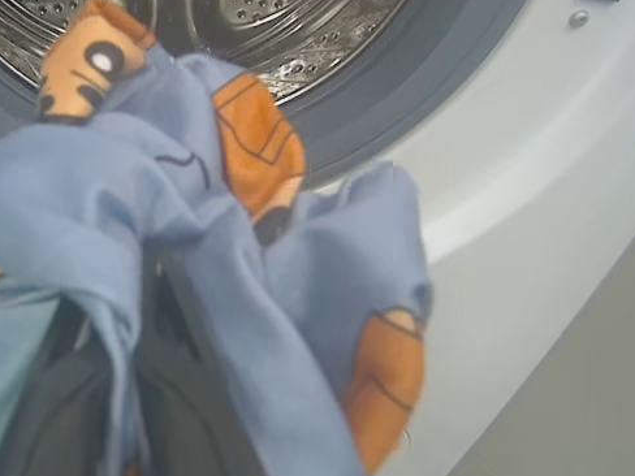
(1) Please report the distance between the lens and the point at <487, 156>.
Solution: 38.1 centimetres.
(2) Tell me the distance from the viewpoint to the point at <558, 55>.
Solution: 34.6 centimetres.
(3) What's the distance to the point at <594, 63> from the camera position?
Solution: 35.3 centimetres.
(4) Can you tell how far the point at <629, 470> is from the camera?
Solution: 73.4 centimetres.
